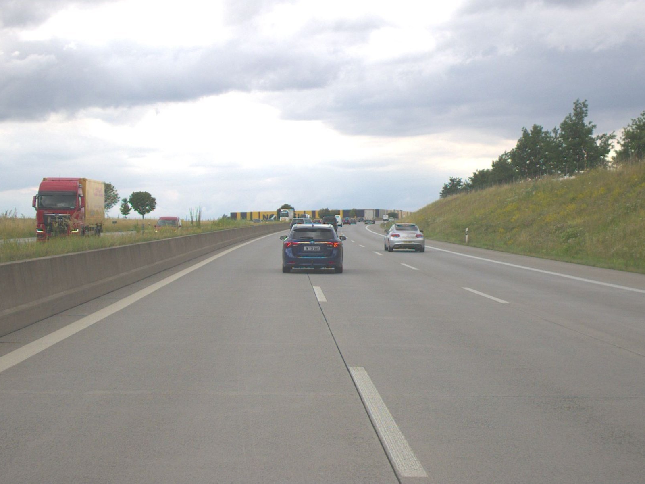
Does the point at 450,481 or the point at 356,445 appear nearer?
the point at 450,481

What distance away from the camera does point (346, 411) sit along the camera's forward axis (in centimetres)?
1114

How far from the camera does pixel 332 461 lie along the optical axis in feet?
28.9

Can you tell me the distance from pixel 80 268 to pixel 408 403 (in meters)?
13.4

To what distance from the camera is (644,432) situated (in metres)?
10.3

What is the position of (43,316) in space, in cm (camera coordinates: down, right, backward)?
(108, -406, -2007)

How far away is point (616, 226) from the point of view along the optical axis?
234 ft

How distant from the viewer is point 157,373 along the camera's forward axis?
45.3ft

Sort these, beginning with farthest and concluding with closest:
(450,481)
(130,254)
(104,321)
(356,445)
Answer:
(130,254)
(104,321)
(356,445)
(450,481)

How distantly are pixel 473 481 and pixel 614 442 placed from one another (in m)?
1.92

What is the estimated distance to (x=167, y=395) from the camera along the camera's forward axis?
1203 centimetres

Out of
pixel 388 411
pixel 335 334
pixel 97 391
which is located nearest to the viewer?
pixel 388 411

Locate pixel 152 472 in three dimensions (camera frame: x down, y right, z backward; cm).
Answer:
(138, -103, -832)

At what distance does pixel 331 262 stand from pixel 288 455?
95.6 feet

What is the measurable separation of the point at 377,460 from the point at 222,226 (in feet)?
200

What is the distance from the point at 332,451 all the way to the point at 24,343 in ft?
27.4

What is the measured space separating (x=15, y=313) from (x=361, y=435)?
30.6 ft

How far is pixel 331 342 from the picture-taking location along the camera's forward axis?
17.4m

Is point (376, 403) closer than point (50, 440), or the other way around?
point (50, 440)

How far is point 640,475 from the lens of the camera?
8.45 metres

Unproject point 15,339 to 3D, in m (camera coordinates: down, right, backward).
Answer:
(1.21, -3.88, -17.43)

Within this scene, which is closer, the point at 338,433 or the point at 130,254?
the point at 338,433

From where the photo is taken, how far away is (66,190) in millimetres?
79715
